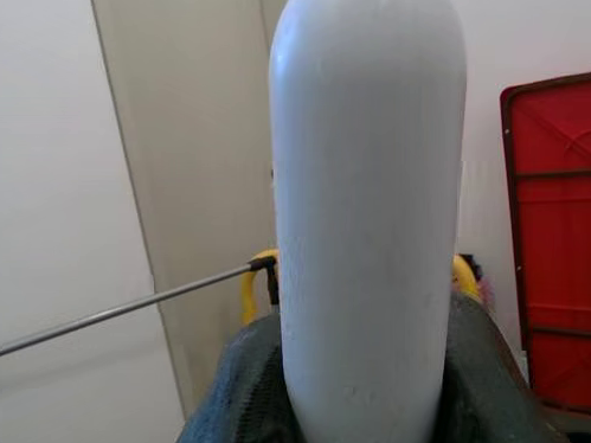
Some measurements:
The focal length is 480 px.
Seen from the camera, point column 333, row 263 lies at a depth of 0.06 metres.
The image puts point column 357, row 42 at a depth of 0.06 metres.
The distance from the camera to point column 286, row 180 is 0.06 metres.
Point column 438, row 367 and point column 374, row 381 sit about 0.01 metres from each other.
